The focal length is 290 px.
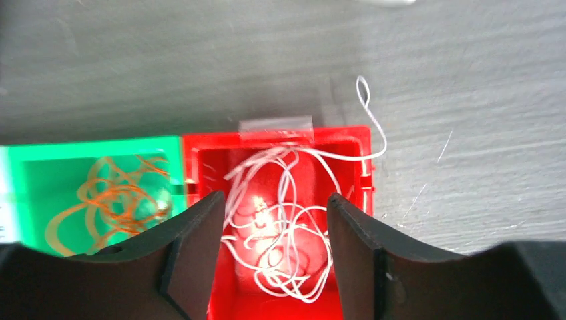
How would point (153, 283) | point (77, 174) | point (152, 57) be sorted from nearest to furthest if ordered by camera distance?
1. point (153, 283)
2. point (77, 174)
3. point (152, 57)

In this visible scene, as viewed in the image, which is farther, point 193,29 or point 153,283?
point 193,29

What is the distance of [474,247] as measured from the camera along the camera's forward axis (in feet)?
0.86

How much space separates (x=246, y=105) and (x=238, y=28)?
67mm

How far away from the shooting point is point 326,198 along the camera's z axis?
0.854 feet

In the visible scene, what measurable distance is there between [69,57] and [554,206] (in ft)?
1.50

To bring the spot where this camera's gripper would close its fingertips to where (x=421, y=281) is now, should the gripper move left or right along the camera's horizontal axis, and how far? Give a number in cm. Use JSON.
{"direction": "right", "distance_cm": 2.8}

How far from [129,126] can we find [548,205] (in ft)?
1.27

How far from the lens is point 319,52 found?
0.817ft

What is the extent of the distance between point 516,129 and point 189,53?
0.29m

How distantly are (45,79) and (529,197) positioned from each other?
0.45m

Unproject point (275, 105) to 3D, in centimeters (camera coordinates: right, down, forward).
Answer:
(-0.3, -5.2, 25.6)

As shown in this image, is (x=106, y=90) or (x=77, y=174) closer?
(x=77, y=174)

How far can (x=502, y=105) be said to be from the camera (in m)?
0.25

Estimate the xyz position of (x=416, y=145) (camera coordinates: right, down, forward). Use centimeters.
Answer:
(12.2, -1.6, 25.5)

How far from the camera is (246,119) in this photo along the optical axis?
259mm

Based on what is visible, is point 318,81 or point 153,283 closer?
point 153,283

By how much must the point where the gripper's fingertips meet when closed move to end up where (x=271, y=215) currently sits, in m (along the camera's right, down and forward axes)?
(-0.004, 0.030, 0.115)

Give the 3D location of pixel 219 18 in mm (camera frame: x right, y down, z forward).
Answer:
(-52, -126, 249)

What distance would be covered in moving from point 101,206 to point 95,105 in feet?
0.31

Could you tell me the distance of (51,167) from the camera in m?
0.21

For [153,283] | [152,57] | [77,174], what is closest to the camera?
[153,283]

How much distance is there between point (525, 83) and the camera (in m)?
0.24

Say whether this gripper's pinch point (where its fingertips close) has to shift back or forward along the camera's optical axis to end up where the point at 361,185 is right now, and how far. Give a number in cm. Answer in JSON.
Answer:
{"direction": "forward", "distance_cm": 3.6}

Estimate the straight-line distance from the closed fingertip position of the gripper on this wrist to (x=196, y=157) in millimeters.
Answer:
65

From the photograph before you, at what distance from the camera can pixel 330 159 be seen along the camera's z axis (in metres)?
0.25

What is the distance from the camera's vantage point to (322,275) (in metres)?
0.26
